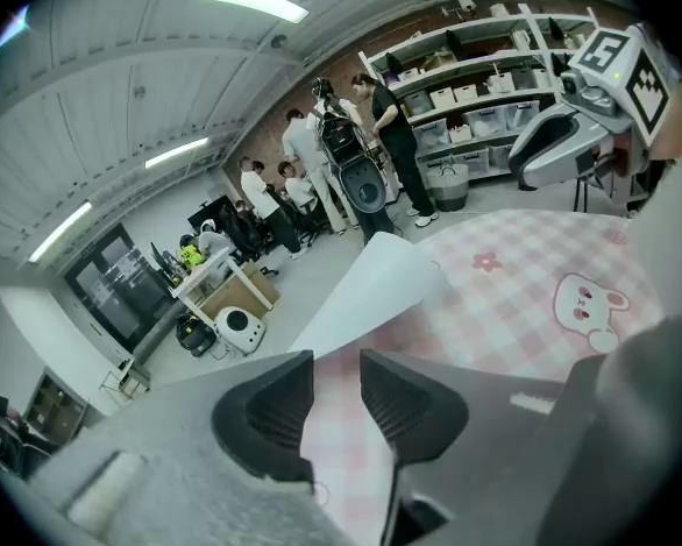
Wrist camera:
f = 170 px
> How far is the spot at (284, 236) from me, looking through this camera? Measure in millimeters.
Close to 2381 millimeters.
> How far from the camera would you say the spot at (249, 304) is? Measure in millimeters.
That's 1562 millimeters.
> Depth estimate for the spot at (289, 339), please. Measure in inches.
Approximately 51.1 inches.
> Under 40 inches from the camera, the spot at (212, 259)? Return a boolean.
False
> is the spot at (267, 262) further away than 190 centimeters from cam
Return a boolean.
True
